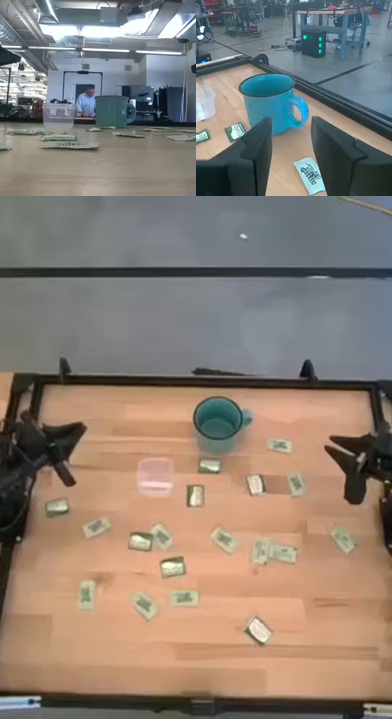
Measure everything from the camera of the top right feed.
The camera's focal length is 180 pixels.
### need to line the fingers up with the teal mug located at x=266, y=103, which way, left or right?
left

### What depth does the camera see the teal mug located at x=266, y=103 at? Measure in millimetres. Leave out the unit.
322

